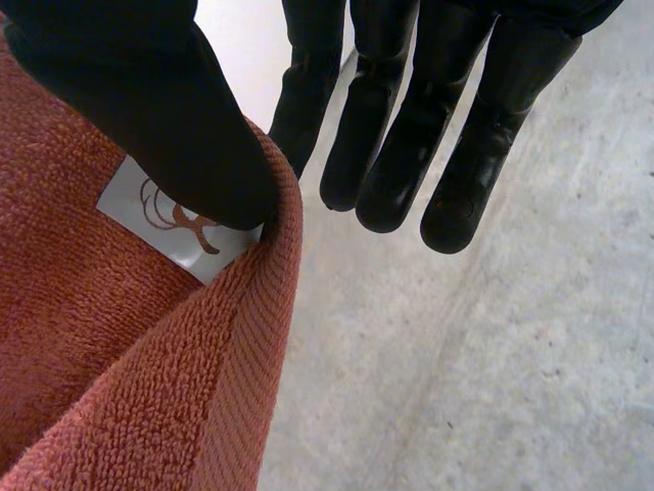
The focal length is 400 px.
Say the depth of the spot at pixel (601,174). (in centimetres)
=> 70.8 cm
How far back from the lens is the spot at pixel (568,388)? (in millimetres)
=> 600 mm
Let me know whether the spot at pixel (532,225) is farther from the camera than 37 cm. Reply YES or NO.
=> YES
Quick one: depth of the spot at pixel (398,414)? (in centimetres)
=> 68.8 cm
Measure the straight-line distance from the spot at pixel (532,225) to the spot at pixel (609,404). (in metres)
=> 0.306 m
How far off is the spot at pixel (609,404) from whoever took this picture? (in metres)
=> 0.570 m
